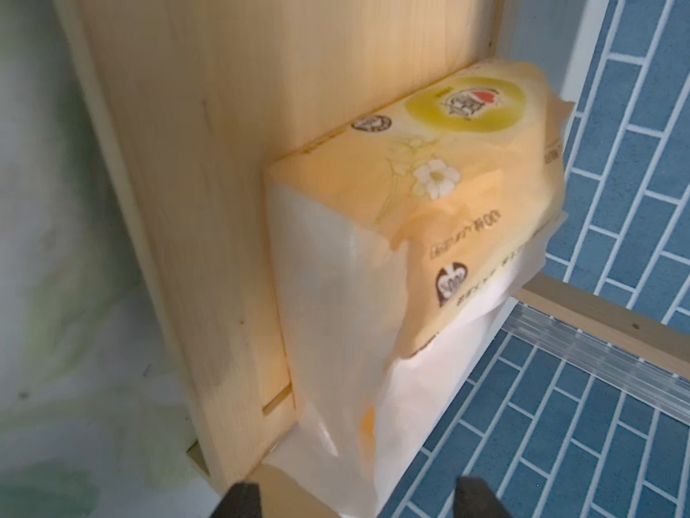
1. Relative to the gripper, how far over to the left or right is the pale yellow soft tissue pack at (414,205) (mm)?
I need to move sideways to line up with the pale yellow soft tissue pack at (414,205), and the move is 15 millimetres to the right.
